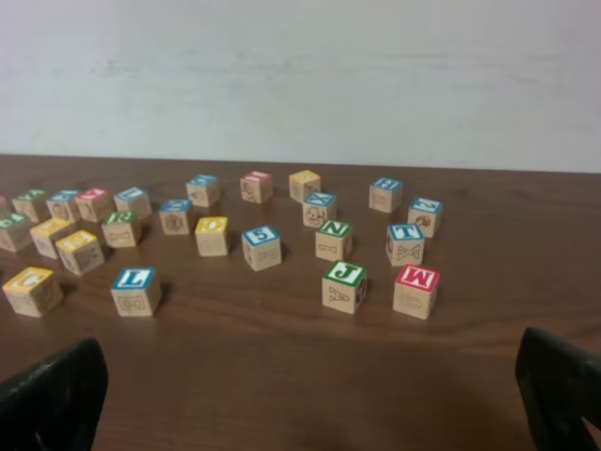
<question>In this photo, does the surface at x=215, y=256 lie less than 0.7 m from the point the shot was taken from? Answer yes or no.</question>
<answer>yes</answer>
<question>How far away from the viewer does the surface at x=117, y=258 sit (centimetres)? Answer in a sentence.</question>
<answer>The range from the camera to the surface at x=117, y=258 is 43.2 cm.</answer>
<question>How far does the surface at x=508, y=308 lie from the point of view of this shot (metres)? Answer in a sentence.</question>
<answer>The camera sees the surface at x=508, y=308 at a depth of 0.345 m.</answer>
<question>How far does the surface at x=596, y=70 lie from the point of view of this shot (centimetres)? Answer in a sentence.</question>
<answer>In this image, the depth of the surface at x=596, y=70 is roughly 50.7 cm.</answer>
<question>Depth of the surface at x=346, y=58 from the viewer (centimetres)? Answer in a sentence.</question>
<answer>The range from the camera to the surface at x=346, y=58 is 54.9 cm.</answer>
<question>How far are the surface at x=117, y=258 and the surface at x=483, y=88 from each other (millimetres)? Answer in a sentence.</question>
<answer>The distance separating the surface at x=117, y=258 and the surface at x=483, y=88 is roughly 503 mm.</answer>
